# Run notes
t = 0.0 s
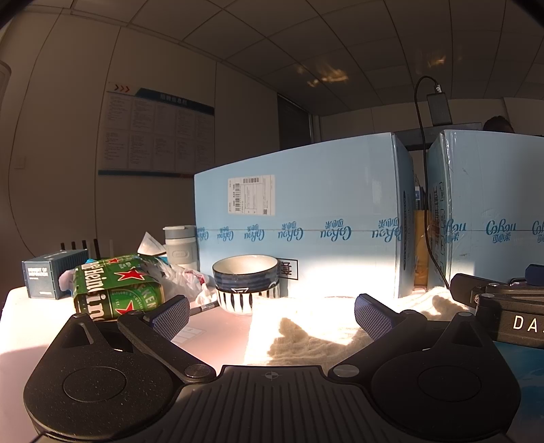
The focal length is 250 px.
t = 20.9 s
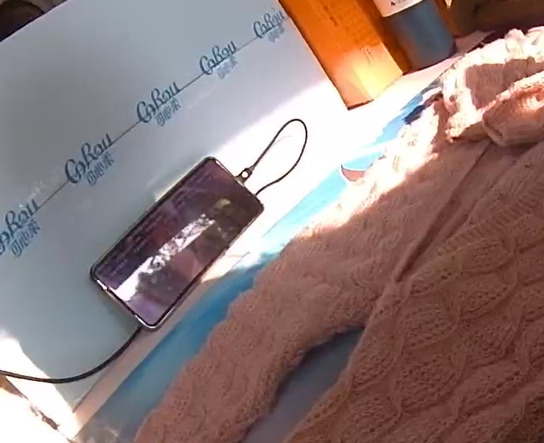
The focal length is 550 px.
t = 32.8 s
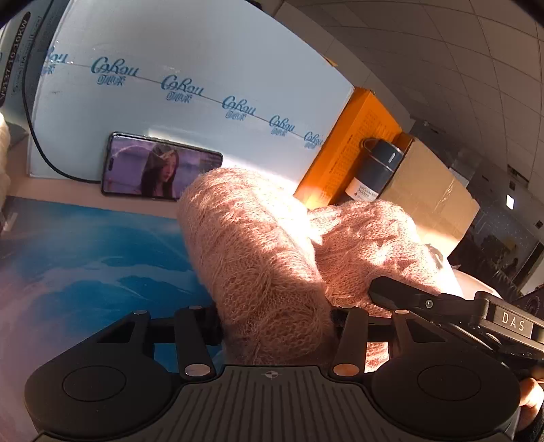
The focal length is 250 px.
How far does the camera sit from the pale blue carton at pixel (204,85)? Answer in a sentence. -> It's 0.26 meters away.
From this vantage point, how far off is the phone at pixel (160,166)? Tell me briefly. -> 0.28 meters or so.
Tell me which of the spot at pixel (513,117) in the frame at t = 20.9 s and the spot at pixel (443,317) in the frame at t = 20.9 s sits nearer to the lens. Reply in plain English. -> The spot at pixel (443,317) in the frame at t = 20.9 s, it seems.
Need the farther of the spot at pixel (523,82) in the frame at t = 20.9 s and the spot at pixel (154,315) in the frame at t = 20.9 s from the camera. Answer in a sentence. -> I'd go with the spot at pixel (154,315) in the frame at t = 20.9 s.
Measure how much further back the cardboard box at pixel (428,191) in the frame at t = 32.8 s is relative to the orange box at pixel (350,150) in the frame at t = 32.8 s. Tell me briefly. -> By about 0.09 meters.
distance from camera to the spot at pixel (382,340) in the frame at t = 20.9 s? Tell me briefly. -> Roughly 0.21 meters from the viewpoint.
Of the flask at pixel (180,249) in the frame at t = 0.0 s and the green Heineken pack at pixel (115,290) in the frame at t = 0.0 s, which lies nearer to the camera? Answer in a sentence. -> I'd say the green Heineken pack.
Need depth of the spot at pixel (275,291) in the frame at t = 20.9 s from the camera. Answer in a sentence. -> I'd estimate 0.32 meters.
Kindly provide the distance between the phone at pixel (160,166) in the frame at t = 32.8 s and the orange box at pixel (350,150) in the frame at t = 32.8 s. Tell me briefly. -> About 0.37 meters apart.
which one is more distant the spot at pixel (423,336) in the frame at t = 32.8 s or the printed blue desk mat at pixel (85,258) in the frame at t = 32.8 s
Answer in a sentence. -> The printed blue desk mat at pixel (85,258) in the frame at t = 32.8 s is further.
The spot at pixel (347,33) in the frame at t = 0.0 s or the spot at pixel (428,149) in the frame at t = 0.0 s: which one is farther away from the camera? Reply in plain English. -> the spot at pixel (347,33) in the frame at t = 0.0 s
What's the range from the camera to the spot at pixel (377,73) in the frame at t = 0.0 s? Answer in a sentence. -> The spot at pixel (377,73) in the frame at t = 0.0 s sits about 2.58 meters away.
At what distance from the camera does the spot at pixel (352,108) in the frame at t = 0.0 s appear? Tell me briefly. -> About 3.71 meters.
